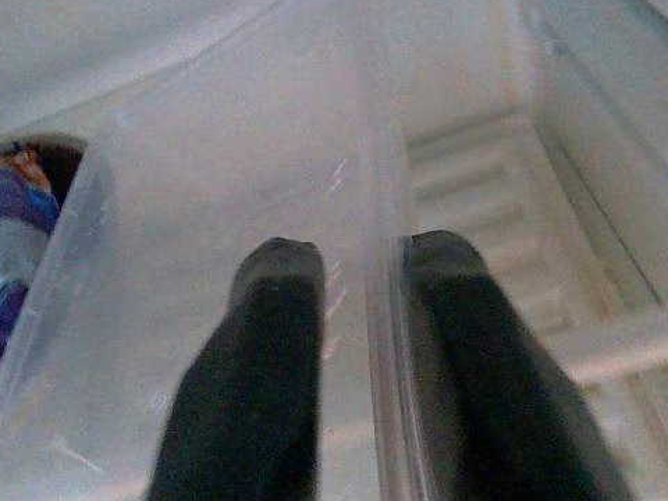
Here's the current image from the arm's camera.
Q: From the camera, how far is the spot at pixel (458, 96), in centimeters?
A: Approximately 34.6 centimeters.
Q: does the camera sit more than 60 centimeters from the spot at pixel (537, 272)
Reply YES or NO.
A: NO.
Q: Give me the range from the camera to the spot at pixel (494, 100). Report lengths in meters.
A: Approximately 0.351 meters.
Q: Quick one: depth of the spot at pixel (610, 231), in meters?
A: Approximately 0.323 meters.
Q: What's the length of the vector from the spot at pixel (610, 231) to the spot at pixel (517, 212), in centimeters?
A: Approximately 5.3 centimeters.
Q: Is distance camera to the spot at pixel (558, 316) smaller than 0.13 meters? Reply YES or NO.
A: NO.
